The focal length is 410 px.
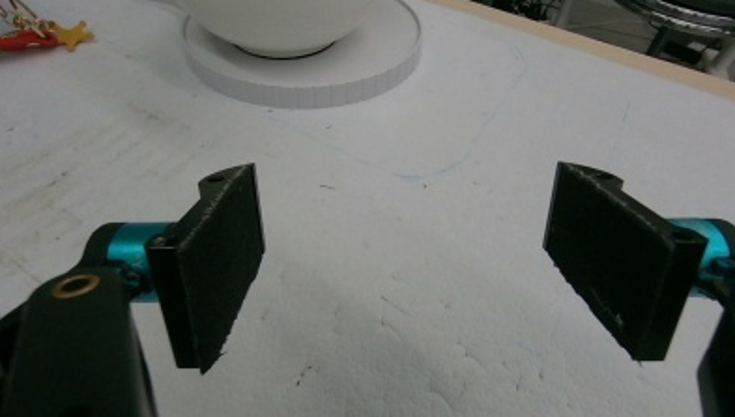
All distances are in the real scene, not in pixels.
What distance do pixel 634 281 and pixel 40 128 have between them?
27.8 cm

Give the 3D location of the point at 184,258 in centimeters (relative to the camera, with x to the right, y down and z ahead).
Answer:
(-3.3, 0.9, 7.4)

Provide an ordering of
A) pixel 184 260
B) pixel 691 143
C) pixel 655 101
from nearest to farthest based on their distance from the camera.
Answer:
pixel 184 260, pixel 691 143, pixel 655 101

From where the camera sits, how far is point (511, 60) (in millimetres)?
294

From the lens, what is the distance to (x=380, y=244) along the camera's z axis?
7.12 inches

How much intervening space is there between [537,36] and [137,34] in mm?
304

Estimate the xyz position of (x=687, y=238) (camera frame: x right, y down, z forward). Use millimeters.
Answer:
(60, 6, 75)

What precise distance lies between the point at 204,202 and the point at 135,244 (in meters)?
0.016

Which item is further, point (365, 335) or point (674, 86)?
point (674, 86)

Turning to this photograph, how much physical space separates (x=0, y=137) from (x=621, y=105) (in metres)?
0.366

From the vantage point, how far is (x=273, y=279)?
16.6 cm

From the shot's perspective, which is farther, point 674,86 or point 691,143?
point 674,86

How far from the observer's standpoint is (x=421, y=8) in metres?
0.345

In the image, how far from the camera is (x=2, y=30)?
0.287m

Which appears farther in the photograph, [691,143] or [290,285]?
[691,143]

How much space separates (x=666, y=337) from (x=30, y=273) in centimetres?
21.2

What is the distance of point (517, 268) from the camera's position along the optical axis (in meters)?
0.176

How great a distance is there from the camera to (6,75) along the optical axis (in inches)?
9.92

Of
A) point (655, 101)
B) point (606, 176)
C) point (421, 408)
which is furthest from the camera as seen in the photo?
point (655, 101)

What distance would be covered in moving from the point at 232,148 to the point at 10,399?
181 mm

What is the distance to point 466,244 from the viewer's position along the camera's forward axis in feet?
0.601

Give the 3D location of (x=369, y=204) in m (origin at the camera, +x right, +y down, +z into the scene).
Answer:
(0.001, -0.002, 0.196)

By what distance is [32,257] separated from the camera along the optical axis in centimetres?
16.8
